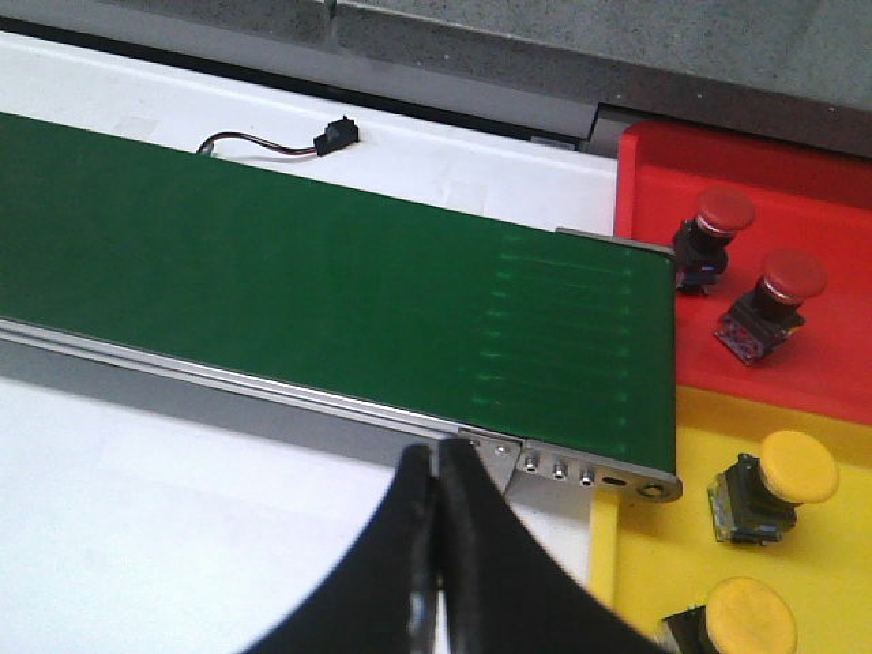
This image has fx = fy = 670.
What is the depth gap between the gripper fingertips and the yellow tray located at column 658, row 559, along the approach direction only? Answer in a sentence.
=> For the fingertips to be even with the yellow tray located at column 658, row 559, the arm must advance 20.7 cm.
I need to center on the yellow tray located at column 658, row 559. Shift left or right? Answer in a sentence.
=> To bring the tool in line with the yellow tray located at column 658, row 559, nudge it right.
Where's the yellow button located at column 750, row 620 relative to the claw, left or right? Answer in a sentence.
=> In this image, the yellow button located at column 750, row 620 sits on the gripper's right.
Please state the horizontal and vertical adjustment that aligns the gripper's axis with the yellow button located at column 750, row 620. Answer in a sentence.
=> Aligning the claw with the yellow button located at column 750, row 620 in the tool frame takes 13.1 cm right and 15.2 cm down.
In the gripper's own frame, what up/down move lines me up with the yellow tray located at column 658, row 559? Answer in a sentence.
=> For the arm to point straight at the yellow tray located at column 658, row 559, its up/down shift in the tool frame is 19.0 cm down.
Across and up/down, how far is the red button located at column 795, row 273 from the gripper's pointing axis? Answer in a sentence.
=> In the gripper frame, pointing the fingers straight at the red button located at column 795, row 273 calls for a shift of 21.3 cm right and 5.0 cm down.
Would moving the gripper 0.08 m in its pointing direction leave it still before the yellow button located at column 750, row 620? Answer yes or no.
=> Yes
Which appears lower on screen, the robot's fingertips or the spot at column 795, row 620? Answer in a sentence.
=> In the photo, the spot at column 795, row 620 appears lower than the robot's fingertips.
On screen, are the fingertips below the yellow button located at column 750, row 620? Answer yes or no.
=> No.
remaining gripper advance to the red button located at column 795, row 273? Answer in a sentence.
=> Along the tool axis, the red button located at column 795, row 273 sits beyond the tool tip by 29.2 cm.
